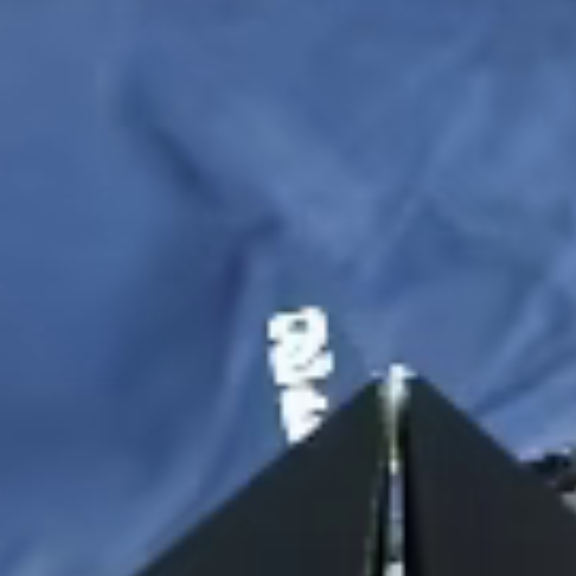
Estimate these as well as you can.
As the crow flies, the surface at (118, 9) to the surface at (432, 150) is 9 cm.
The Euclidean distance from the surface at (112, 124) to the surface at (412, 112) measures 8 cm.
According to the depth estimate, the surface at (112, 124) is 33 cm from the camera.
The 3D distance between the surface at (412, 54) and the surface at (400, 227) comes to 4 cm.
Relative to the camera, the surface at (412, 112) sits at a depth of 37 cm.
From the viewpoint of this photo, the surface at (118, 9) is 33 cm away.
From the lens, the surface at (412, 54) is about 38 cm away.
